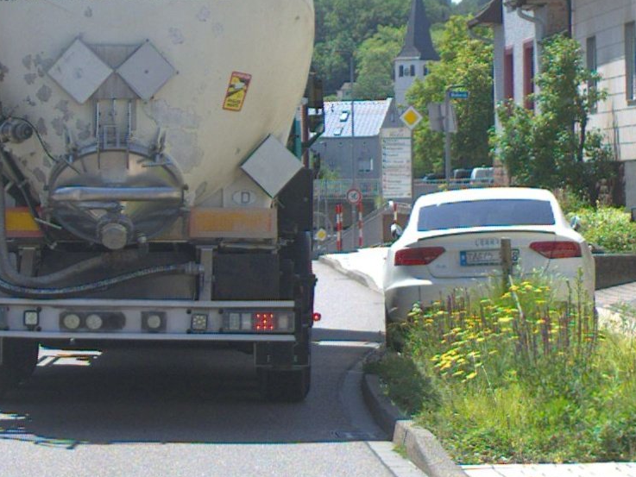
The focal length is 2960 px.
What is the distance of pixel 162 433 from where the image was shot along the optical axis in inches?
714

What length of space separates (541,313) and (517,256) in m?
4.46

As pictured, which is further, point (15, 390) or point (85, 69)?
point (15, 390)

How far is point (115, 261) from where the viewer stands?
18.3 m

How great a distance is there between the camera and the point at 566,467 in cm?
1530

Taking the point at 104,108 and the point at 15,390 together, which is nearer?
the point at 104,108

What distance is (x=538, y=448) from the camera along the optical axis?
615 inches

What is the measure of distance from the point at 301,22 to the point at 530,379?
8.69ft

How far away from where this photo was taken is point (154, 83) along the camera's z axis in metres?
17.8

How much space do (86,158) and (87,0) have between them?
97 cm

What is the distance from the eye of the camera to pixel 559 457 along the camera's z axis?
1556cm

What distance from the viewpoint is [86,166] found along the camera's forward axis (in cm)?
1798

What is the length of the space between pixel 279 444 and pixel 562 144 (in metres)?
34.5

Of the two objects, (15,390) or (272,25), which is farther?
(15,390)

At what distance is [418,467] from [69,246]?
3563mm

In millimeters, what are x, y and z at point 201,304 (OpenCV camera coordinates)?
(-708, 403, 17937)

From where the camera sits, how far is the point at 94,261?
18.7 metres

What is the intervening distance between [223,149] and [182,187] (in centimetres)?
39

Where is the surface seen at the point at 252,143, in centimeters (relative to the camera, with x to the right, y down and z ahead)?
(-41, -59, 1841)

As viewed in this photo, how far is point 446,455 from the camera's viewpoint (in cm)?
1576

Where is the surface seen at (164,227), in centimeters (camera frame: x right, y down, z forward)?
(-95, -7, 1824)
